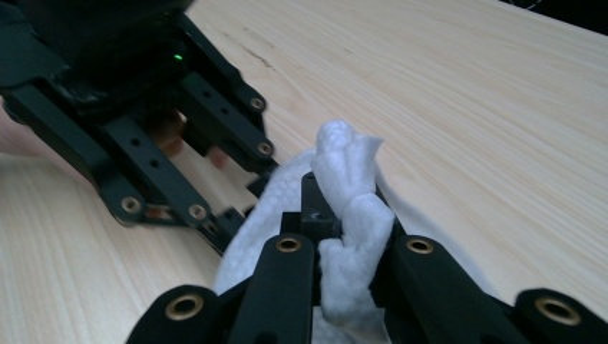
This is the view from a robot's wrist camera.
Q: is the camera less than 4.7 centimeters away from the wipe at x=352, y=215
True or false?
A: False.
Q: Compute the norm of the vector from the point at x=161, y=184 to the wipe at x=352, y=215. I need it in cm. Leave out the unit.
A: 7.3
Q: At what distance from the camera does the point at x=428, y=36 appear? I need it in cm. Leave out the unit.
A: 34.7
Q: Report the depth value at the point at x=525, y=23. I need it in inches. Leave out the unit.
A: 14.7
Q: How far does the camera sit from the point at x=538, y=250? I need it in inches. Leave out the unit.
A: 7.0
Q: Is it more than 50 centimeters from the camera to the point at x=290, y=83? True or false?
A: False.
